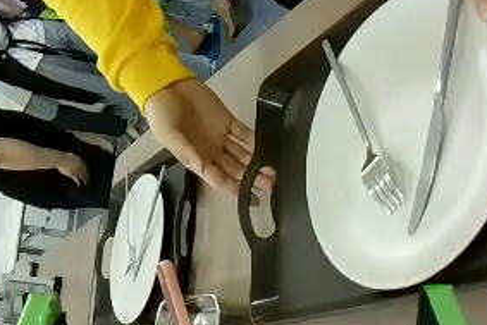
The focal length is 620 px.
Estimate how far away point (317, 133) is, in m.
0.615
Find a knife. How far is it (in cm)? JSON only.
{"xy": [436, 124], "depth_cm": 47.6}
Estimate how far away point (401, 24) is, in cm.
53.4
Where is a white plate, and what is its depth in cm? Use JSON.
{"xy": [131, 291], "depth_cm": 101.9}
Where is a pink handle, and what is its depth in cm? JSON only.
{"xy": [169, 282], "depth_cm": 71.2}
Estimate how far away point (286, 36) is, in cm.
76.8
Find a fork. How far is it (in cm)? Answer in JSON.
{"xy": [379, 183], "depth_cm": 51.7}
